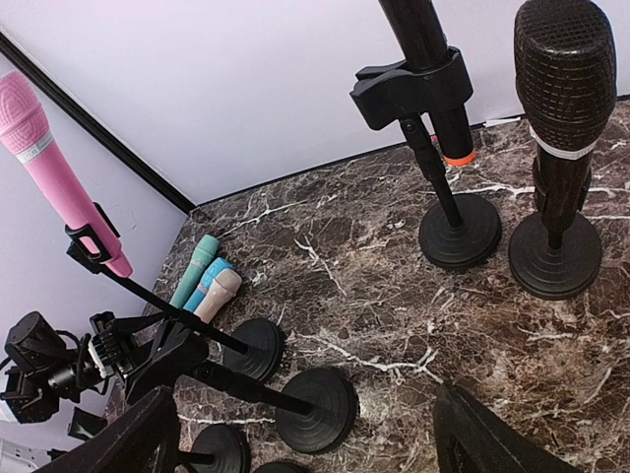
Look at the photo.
Only counting the approach direction, the pink microphone at column 25, row 130 is forward of the fingertip plane by 143 mm.
Only counting the approach direction, the black microphone at column 563, row 36 is forward of the fingertip plane by 32 mm.
For the TCP to aim directly at the black microphone at column 563, row 36, the required in-plane correction is 83 mm right and 114 mm up.
Relative to the gripper, the pink microphone at column 25, row 130 is on the left.
